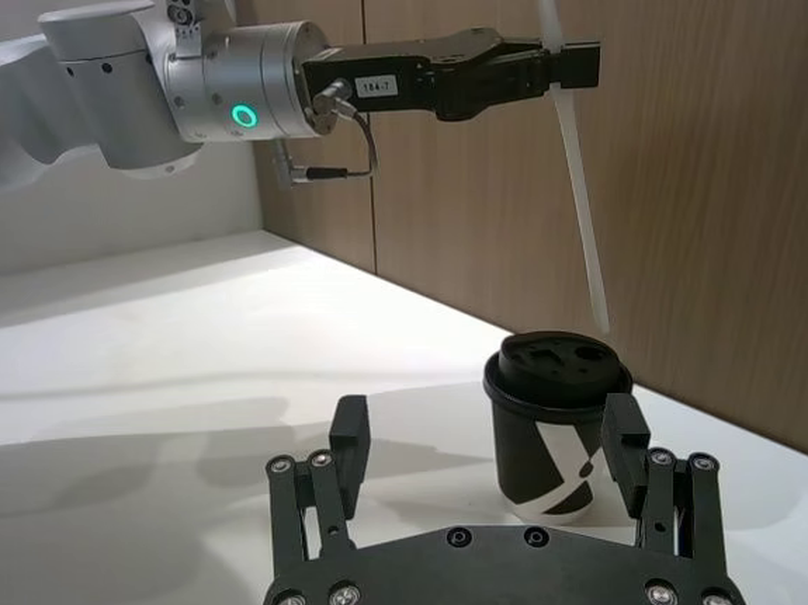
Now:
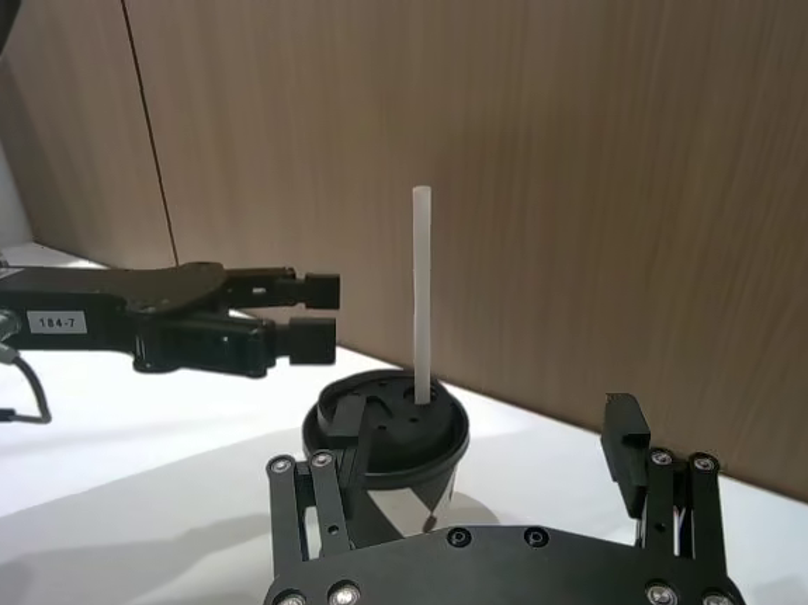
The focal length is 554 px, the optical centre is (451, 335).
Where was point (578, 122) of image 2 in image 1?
[768, 118]
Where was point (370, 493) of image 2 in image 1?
[538, 425]
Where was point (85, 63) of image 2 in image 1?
hidden
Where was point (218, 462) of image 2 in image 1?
[401, 407]
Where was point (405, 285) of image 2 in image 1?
[578, 275]
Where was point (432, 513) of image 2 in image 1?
[590, 458]
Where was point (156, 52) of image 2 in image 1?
hidden
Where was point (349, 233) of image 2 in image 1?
[530, 225]
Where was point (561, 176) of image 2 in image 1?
[745, 170]
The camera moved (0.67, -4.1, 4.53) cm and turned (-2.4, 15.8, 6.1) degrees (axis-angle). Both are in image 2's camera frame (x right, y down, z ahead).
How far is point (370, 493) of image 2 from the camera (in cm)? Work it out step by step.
Same point in image 1: (538, 425)
Lens distortion: small
Without the rotation = (538, 425) rotated by (2.4, -15.8, -6.1) degrees = (392, 399)
Shift in y = 399 − 493 = -94 px
Pixels from centre = 399 − 335 = 64 px
Depth = (focal length × move down − pixels from centre × move ahead) / shift = (554 × (-4.1) − 64 × 4.53) / (-94) = (-2271.4 − 289.92) / (-94) = -2561.32 / (-94) = 27.2 cm
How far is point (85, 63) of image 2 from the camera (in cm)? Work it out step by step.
Same point in image 1: hidden, so can't triangulate
Depth by eye ≈ 61.8 cm
